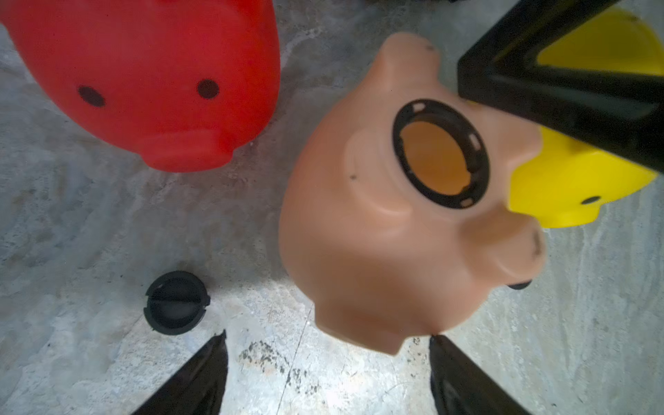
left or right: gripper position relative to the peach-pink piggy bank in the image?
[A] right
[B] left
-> B
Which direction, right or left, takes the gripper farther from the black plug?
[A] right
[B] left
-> A
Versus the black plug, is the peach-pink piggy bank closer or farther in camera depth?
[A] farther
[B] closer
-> B
